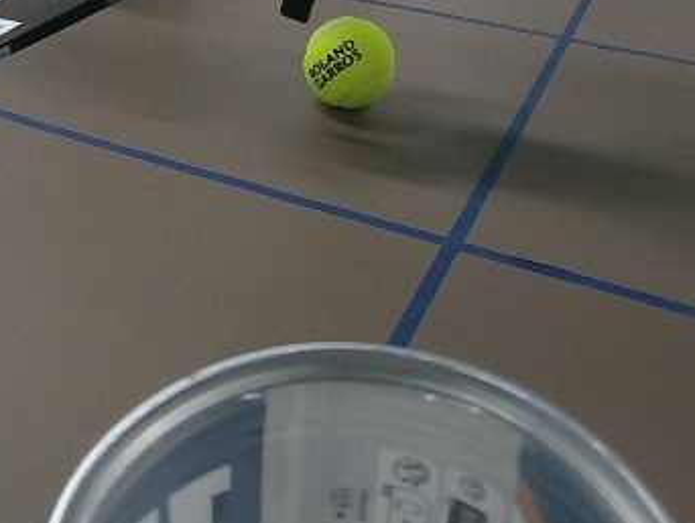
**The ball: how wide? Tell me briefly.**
6.6 cm or so.

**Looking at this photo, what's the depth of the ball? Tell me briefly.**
About 68.6 cm from the camera.

